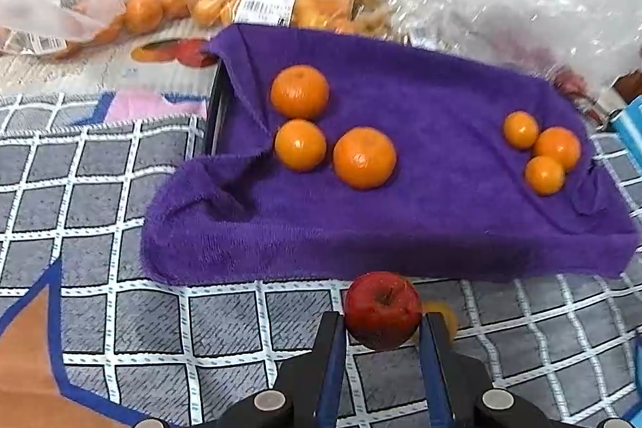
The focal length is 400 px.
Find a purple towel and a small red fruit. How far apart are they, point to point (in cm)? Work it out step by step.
Purple towel: at (388, 218), depth ≈ 25.5 cm
Small red fruit: at (380, 309), depth ≈ 11.6 cm
Gap across the image ≈ 2.8 cm
Depth gap = 25.5 - 11.6 = 13.9 cm
Straight-line distance = sqrt(gap across the image^2 + depth gap^2) = sqrt(2.8^2 + 13.9^2) = 14.2 cm
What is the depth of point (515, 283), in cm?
26.0
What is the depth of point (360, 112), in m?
0.308
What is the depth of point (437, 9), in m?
0.341
